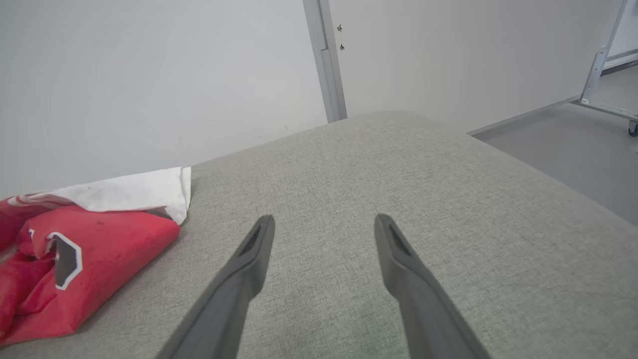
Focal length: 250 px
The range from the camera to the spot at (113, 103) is 46.1 centimeters.
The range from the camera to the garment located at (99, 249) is 17.5 centimeters.
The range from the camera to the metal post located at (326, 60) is 58.4 centimeters.
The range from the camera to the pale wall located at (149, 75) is 45.9 centimeters.
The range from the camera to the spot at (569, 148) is 90.8 centimeters.
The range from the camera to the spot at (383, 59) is 63.6 centimeters.
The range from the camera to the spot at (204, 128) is 53.5 centimeters.
